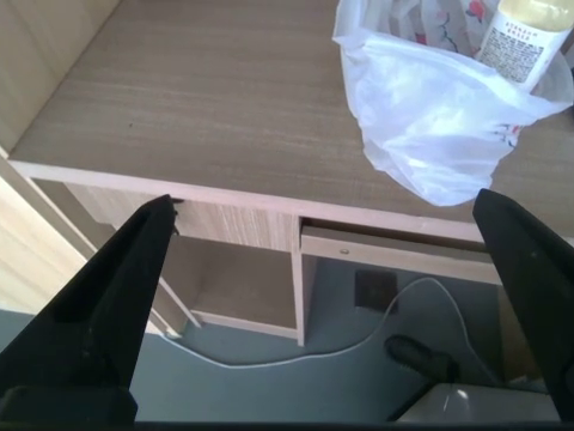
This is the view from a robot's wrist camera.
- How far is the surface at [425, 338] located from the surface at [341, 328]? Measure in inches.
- roughly 8.2 inches
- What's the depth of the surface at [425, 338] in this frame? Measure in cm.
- Estimated at 97.4 centimeters.
